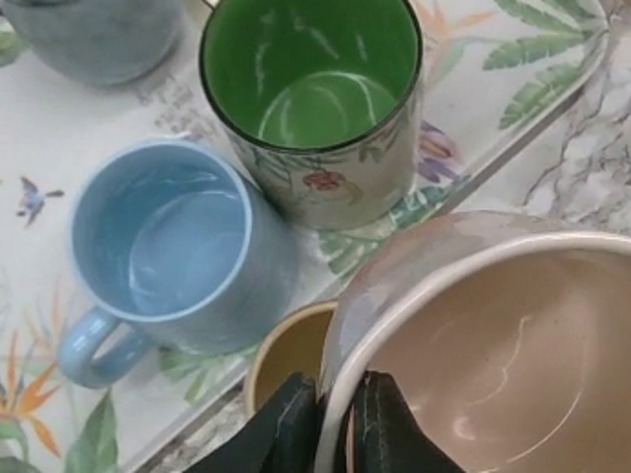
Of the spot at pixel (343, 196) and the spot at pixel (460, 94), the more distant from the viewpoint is the spot at pixel (460, 94).
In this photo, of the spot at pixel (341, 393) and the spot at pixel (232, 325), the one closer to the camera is the spot at pixel (341, 393).
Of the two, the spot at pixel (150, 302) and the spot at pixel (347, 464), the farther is the spot at pixel (150, 302).
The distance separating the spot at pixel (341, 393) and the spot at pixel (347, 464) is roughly 1.4 cm.
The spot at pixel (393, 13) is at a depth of 34.7 cm.
